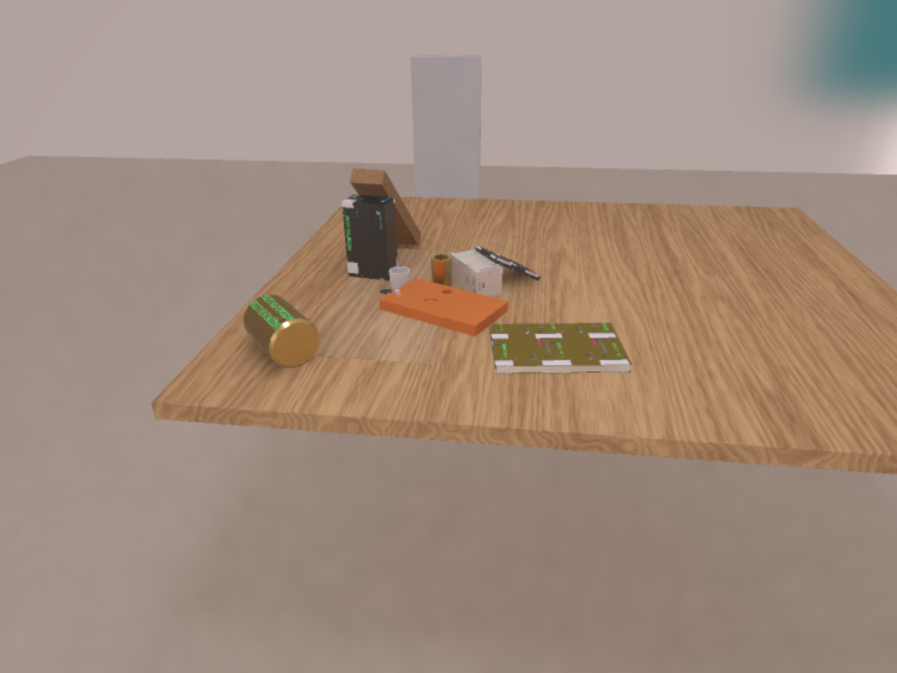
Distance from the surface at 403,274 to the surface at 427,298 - 3.4 in
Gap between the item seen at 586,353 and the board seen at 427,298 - 0.3 in
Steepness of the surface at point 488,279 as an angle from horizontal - 90°
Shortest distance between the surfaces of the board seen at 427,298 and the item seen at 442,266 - 0.4 in
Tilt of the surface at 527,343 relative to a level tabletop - 0°
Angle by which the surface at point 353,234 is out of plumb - 0°
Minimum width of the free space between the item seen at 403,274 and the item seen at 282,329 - 8.4 in
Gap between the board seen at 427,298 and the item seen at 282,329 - 5.9 in
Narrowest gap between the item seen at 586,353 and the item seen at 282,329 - 9.8 in
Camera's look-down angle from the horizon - 28°
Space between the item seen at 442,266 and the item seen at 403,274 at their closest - 1.5 in
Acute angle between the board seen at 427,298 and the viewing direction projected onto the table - 57°
